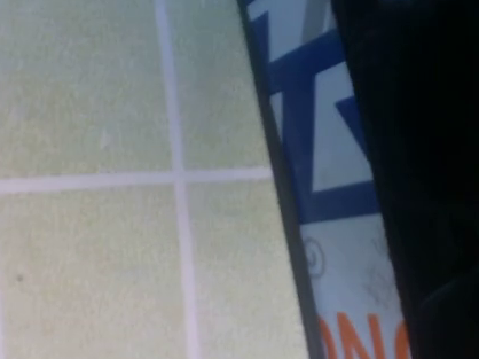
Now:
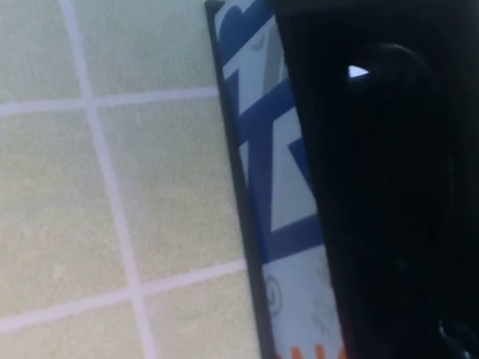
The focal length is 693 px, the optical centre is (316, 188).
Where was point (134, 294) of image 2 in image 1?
[177, 178]
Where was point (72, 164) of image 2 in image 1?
[131, 32]
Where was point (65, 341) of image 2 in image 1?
[103, 212]
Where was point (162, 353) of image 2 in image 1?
[196, 244]
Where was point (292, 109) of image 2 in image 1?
moved
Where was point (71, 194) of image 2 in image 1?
[126, 63]
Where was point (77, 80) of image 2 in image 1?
out of view
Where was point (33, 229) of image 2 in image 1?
[84, 92]
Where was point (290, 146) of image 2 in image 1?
moved
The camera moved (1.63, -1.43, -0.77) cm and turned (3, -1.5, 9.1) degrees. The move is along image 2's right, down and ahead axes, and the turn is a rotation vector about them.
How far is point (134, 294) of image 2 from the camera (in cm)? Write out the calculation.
Same point in image 1: (177, 178)
Lens distortion: small
With the camera's turn undone = (177, 178) rotated by (-3, 1.5, -9.1) degrees = (199, 235)
Parallax in x = 199 - 134 = 65 px
Pixels from centre = 199 - 316 = -117 px
Depth = (focal length × move right - pixels from centre × move ahead) / parallax = (693 × 1.63 - (-117) × (-0.77)) / 65 = (1129.59 - 90.09) / 65 = 1039.5 / 65 = 16.0 cm
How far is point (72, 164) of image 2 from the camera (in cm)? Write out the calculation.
Same point in image 1: (131, 32)
Lens distortion: small
With the camera's turn undone = (131, 32) rotated by (-3, 1.5, -9.1) degrees = (133, 100)
Parallax in y = 100 - 164 = -64 px
Pixels from centre = 100 - 188 = -88 px
Depth = (focal length × move down - pixels from centre × move ahead) / parallax = (693 × (-1.43) - (-88) × (-0.77)) / (-64) = (-990.99 - 67.76) / (-64) = -1058.75 / (-64) = 16.5 cm
